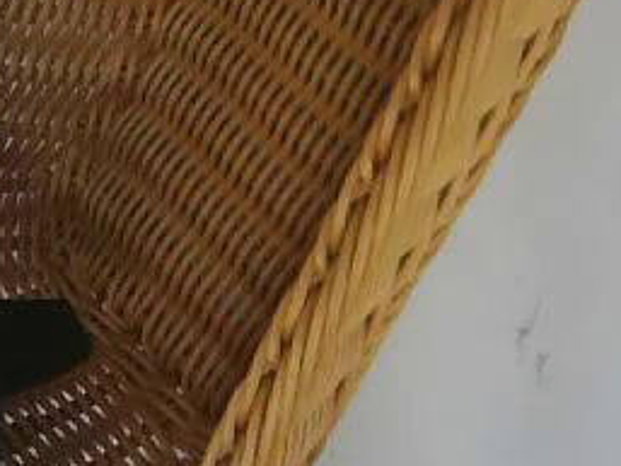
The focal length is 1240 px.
Q1. Who's closer to the camera, the spot at pixel (576, 167) or the spot at pixel (225, 228)?
A1. The spot at pixel (576, 167).

Q2. What is the direct line distance between the spot at pixel (225, 228) and the spot at pixel (42, 356)?
A2. 2.5 in.

Q3. Answer this for the image: the spot at pixel (42, 356) closer to the camera than the spot at pixel (595, 397)? Yes or no?
A3. No.

Q4. the depth at the spot at pixel (271, 71)?
A4. 14.3 in.

